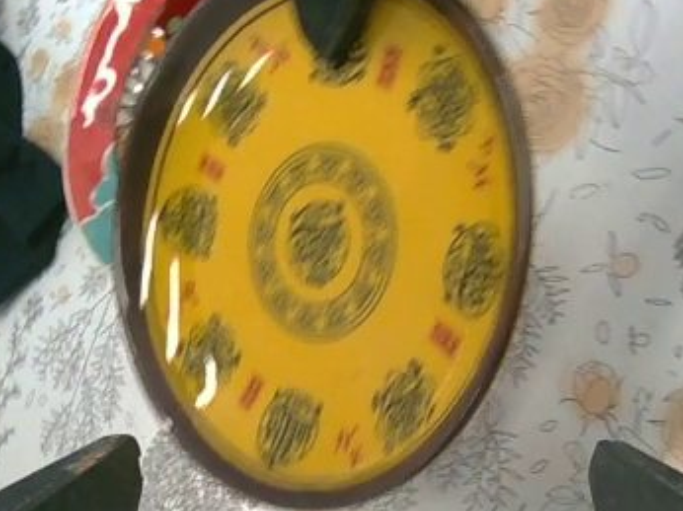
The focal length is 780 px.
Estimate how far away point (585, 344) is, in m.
0.284
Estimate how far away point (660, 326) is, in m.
0.271
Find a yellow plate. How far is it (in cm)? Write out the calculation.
Position in the image: (322, 237)
Opposite edges: (296, 503), (339, 69)
Span in the image = √((339 − 296)² + (503 − 69)²) = 436 px
Real span ≈ 11.8 cm
Depth = focal length × real span ÷ span in the image = 780 × 11.8 ÷ 436 = 21.1 cm
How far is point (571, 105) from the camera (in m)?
0.299
